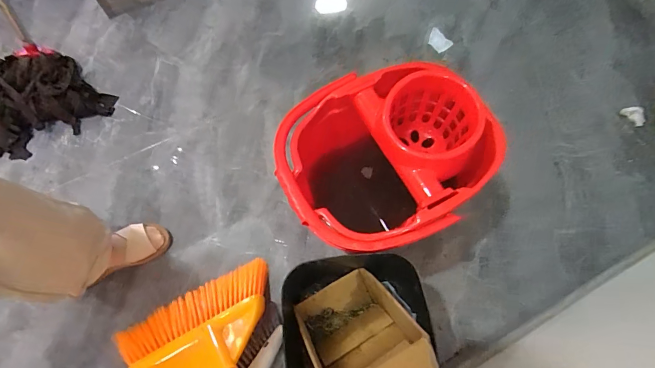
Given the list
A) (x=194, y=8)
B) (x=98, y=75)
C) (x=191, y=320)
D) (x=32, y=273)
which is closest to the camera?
(x=32, y=273)

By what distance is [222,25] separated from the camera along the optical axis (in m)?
1.08

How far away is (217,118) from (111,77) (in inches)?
14.33

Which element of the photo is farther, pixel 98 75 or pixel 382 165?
pixel 98 75

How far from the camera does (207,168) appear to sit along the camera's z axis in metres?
0.89

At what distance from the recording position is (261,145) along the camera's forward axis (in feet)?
3.00

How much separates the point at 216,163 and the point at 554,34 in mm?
1059

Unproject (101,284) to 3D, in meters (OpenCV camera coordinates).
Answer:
(-0.501, 0.223, 0.786)

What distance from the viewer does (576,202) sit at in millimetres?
862

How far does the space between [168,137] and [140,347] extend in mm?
501

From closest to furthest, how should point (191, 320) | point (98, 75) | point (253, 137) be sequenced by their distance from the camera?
point (191, 320)
point (253, 137)
point (98, 75)

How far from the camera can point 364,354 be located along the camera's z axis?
545mm

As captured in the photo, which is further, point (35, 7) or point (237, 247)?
point (35, 7)

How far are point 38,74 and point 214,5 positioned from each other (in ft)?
1.71

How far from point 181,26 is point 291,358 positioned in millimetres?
1025

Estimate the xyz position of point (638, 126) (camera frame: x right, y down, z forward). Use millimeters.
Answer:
(823, -152, 937)

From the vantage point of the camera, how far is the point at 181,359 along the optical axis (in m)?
0.65

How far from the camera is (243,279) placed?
0.76 meters

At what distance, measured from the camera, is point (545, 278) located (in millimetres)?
800

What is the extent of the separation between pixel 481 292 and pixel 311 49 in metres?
0.81

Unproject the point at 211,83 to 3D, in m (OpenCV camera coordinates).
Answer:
(-0.330, -0.286, 1.005)

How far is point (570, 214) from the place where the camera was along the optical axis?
2.782 feet

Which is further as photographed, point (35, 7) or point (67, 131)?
point (35, 7)
